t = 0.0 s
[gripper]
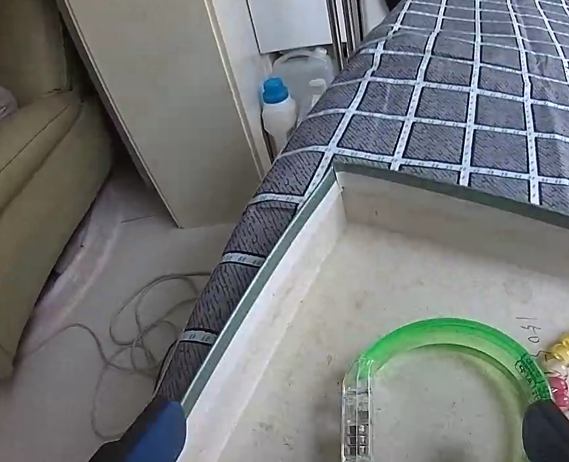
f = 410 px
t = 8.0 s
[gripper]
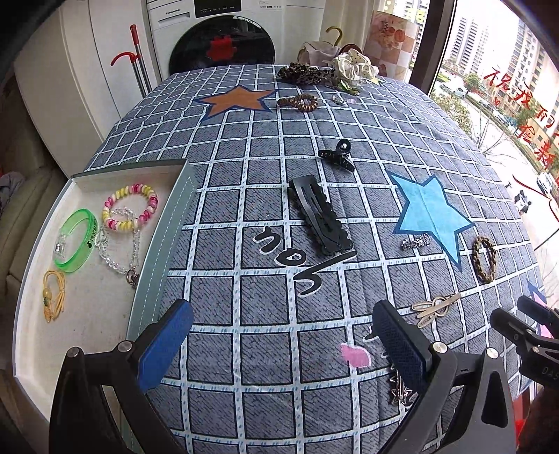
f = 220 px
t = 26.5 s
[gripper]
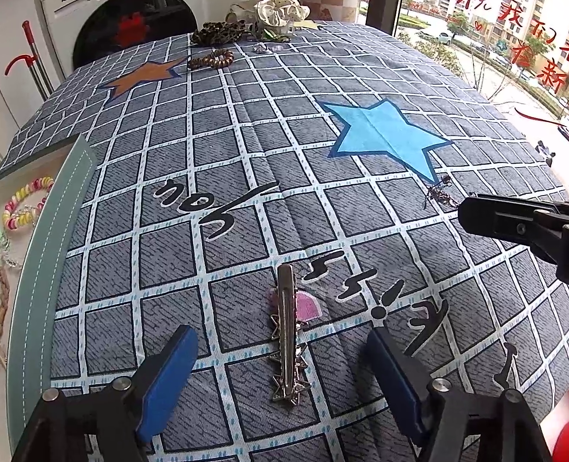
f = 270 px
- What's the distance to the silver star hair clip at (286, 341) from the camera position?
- 11.1 centimeters
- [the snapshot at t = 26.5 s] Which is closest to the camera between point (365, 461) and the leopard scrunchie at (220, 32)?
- point (365, 461)
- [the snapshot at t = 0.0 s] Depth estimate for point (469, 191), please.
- 15.3 centimeters
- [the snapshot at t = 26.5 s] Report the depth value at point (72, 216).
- 14.9 centimeters
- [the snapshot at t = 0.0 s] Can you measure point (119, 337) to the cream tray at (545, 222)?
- 91.9 centimeters
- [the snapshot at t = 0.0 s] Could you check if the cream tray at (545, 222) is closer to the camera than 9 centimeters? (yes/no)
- no
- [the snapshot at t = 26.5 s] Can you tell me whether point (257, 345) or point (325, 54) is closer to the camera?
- point (257, 345)
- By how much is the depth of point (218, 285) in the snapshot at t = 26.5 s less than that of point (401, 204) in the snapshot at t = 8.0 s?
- 6.6 centimeters
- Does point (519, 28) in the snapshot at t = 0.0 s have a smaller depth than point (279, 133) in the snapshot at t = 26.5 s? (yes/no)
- no
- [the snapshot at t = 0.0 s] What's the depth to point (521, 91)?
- 24.4 centimeters
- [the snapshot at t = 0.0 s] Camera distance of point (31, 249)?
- 77.7 centimeters
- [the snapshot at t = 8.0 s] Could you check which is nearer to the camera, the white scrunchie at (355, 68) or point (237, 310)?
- point (237, 310)
